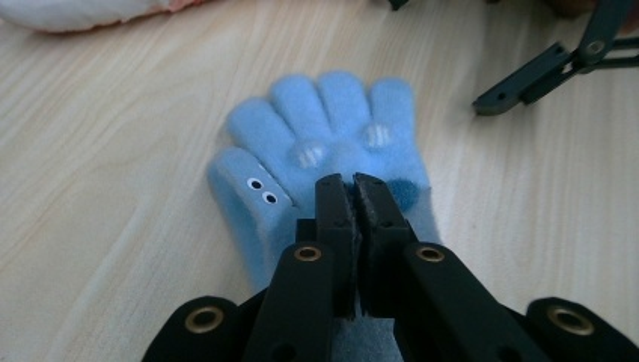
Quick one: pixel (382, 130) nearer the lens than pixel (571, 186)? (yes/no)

Yes

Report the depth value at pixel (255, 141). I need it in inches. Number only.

5.1

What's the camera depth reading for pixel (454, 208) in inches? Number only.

5.8

